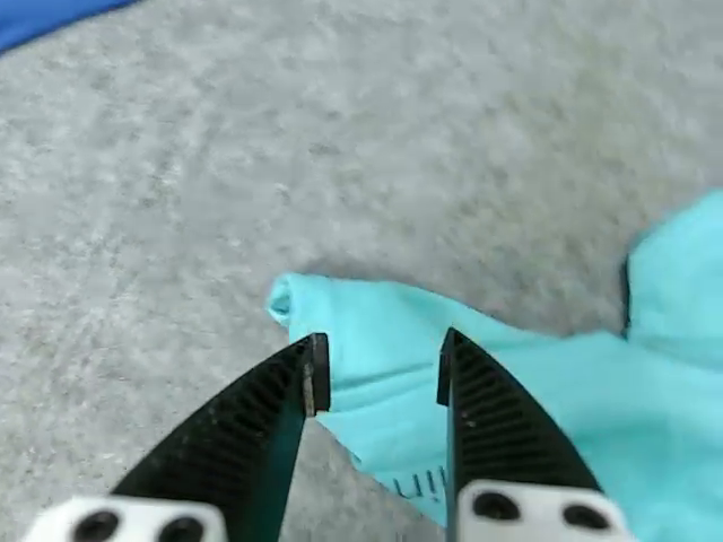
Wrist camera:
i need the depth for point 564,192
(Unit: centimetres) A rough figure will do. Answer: It's about 22 centimetres away.
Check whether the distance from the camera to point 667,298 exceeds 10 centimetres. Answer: yes
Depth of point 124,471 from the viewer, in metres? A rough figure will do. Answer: 0.22 metres, roughly.
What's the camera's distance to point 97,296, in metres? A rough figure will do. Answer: That's 0.21 metres.
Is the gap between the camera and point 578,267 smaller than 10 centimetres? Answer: no
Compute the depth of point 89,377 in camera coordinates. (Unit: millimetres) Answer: It's roughly 211 millimetres from the lens.
